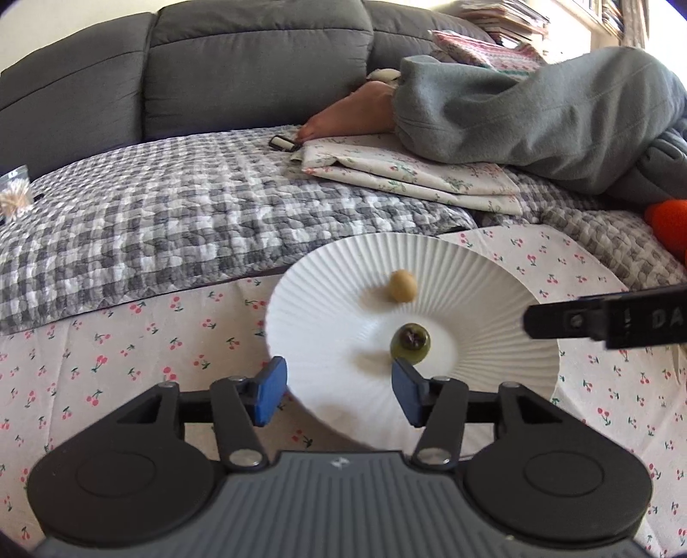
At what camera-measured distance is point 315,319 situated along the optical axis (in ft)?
0.771

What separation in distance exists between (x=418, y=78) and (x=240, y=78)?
453 millimetres

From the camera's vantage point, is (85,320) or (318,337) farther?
(85,320)

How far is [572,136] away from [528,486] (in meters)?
0.561

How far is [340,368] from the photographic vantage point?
0.213 m

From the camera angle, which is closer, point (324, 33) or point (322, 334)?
point (322, 334)

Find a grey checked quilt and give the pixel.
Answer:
(171, 214)

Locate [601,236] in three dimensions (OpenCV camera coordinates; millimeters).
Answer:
(365, -72, 330)

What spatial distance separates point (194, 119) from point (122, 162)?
0.710 ft

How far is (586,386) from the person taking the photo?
20.8cm

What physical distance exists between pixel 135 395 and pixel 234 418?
0.182m

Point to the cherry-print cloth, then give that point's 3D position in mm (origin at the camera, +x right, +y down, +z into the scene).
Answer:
[128, 351], at (-181, 54, 228)

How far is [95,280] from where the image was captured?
0.834 ft

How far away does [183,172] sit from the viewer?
38.1cm

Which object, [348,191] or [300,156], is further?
[300,156]

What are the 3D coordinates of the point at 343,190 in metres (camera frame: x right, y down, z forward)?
(0.005, -0.114, 0.361)

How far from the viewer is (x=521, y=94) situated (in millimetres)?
360

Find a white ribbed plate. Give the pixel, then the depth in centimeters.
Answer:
[480, 338], 24.1 centimeters

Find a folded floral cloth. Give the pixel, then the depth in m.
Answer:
[411,171], 0.372 m

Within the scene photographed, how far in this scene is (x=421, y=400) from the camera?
0.097 metres

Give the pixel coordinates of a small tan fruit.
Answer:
(402, 286)

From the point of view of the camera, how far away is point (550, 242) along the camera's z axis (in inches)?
13.99
